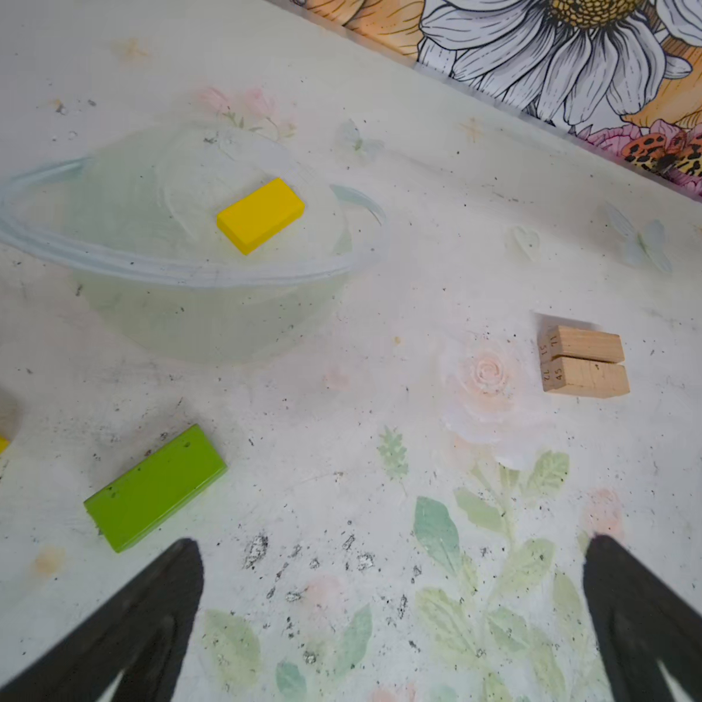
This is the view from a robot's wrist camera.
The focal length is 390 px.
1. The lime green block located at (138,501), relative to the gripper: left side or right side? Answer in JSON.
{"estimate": "left"}
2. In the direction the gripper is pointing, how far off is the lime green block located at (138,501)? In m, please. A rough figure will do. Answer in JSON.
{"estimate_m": 0.09}
